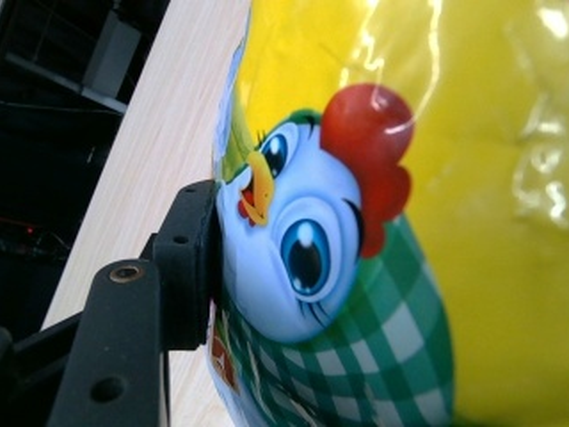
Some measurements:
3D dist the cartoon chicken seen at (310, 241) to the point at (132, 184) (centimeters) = 39.9
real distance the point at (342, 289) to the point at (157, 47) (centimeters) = 49.9
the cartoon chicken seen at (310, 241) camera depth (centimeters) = 6.6
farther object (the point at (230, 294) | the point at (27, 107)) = point at (27, 107)
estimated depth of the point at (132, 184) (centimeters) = 42.3
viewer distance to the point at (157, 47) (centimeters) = 47.5
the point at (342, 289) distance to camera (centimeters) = 6.2
